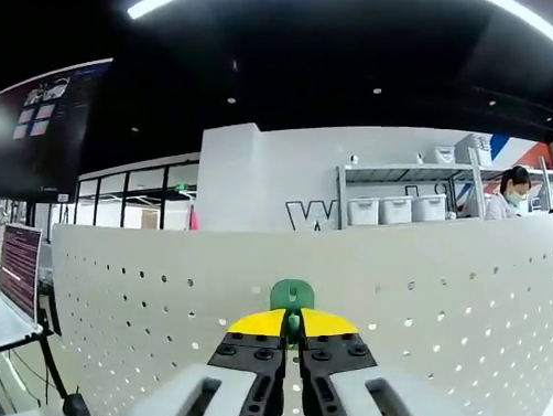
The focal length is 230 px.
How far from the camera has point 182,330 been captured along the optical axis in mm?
153

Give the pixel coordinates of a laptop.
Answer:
(17, 272)

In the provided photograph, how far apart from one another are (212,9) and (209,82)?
0.93 meters

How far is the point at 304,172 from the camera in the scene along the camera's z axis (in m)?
2.73

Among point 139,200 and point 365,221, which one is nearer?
point 365,221

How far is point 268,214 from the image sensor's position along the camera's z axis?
2710 mm

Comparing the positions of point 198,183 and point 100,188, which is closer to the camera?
point 198,183

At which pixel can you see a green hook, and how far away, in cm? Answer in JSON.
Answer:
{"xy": [292, 294], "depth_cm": 12.5}

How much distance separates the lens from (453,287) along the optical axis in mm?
119

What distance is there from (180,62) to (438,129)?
327.3 centimetres

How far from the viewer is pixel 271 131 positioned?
2.94 metres

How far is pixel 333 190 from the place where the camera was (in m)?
2.62

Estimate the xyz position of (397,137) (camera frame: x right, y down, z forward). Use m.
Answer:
(1.518, -0.888, 2.573)

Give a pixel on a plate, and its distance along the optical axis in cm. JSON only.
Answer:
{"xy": [452, 294], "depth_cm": 11.9}

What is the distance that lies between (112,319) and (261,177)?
2.67 m

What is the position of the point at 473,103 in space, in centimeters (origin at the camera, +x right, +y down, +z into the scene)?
(248.6, -132.3, 194.5)

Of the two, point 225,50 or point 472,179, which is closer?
point 225,50

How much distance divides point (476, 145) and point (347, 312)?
2.89 m

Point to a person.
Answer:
[507,194]

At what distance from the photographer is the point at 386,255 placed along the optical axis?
13.3 centimetres

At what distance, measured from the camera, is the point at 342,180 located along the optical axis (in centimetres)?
200.5
